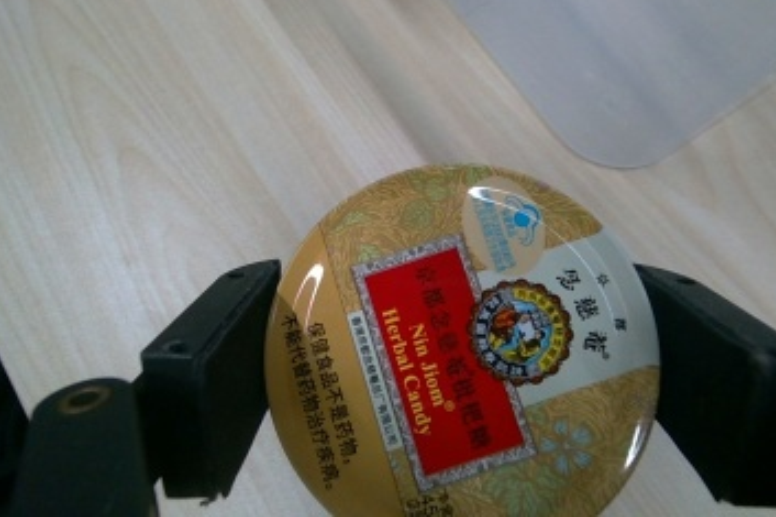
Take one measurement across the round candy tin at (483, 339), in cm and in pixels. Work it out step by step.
Physical size ≈ 6.6 cm
Edge pixels: (267, 339), (656, 339)
Apparent size = 656 − 267 = 389 px
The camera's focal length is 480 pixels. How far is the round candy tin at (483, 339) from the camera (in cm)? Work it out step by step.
Distance from the camera = focal length × physical size / apparent size = 480 × 6.6 / 389 = 8.1 cm
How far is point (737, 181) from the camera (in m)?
0.178
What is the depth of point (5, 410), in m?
0.222
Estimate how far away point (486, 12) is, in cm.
19.5
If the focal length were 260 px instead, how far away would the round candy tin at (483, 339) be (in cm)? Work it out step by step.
Distance from the camera = focal length × physical size / apparent size = 260 × 6.6 / 389 = 4.4 cm
